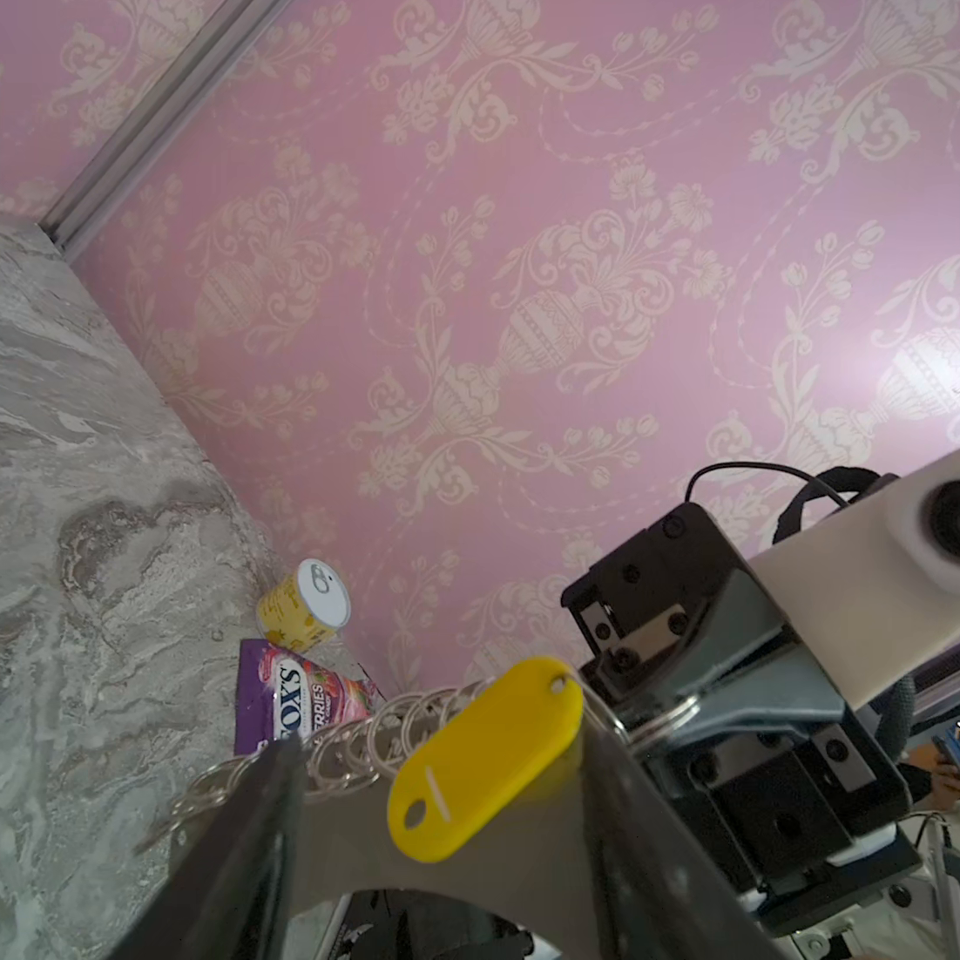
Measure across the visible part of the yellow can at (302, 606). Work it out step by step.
True size ≈ 6.9 cm
Edges: (281, 583), (328, 636)
Size in the image = √((328 − 281)² + (636 − 583)²) = 71 px
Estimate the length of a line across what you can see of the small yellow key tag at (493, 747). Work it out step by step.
True size ≈ 4.4 cm
Edges: (393, 840), (573, 675)
Size in the image = √((573 − 393)² + (840 − 675)²) = 244 px
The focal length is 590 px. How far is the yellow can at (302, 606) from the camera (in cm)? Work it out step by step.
Depth = focal length × true size / size in the image = 590 × 6.9 / 71 = 57.3 cm
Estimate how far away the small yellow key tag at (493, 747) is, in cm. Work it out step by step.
Depth = focal length × true size / size in the image = 590 × 4.4 / 244 = 10.6 cm
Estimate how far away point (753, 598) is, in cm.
17.8
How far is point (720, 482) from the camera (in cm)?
64.8
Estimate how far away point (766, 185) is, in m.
0.600
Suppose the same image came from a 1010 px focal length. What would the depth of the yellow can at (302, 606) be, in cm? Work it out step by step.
Depth = focal length × true size / size in the image = 1010 × 6.9 / 71 = 98.2 cm
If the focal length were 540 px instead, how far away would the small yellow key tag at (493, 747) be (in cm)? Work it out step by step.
Depth = focal length × true size / size in the image = 540 × 4.4 / 244 = 9.7 cm
